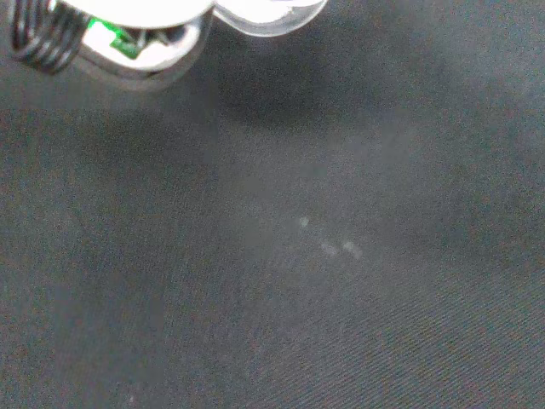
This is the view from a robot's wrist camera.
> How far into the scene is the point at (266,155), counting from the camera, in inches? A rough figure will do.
6 inches.
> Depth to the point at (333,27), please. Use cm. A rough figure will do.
19 centimeters.
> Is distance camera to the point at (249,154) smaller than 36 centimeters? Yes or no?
Yes.
